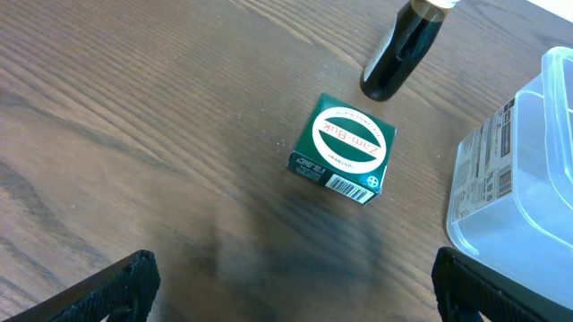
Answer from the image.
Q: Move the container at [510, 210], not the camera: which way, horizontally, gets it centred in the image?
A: left
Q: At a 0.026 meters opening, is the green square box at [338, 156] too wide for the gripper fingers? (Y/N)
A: Y
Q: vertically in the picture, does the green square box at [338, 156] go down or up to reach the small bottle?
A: up
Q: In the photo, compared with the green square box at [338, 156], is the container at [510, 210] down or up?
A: down
